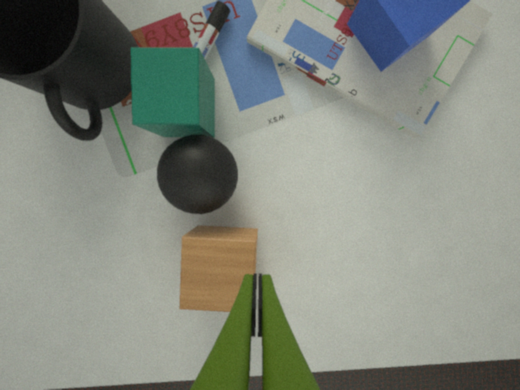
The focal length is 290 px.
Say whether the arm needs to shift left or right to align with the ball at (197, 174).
Left

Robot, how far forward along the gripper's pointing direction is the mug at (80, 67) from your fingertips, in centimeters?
Approx. 10.5 cm

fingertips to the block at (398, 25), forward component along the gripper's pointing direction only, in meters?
Approx. 0.115 m

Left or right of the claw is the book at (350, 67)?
Right

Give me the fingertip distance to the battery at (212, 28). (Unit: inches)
Approx. 9.1 in

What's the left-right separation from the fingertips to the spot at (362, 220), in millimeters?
99 mm right

